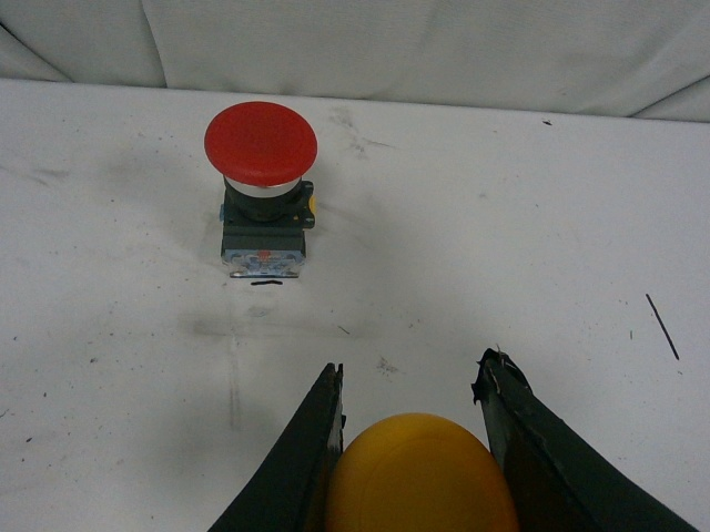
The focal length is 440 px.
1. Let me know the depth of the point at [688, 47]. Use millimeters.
approximately 259 millimeters
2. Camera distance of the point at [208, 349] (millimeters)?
approximately 186 millimeters
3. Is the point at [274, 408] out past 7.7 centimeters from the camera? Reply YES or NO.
YES
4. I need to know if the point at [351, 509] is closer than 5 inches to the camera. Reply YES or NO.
YES
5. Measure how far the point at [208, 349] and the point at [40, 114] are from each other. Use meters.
approximately 0.164 meters
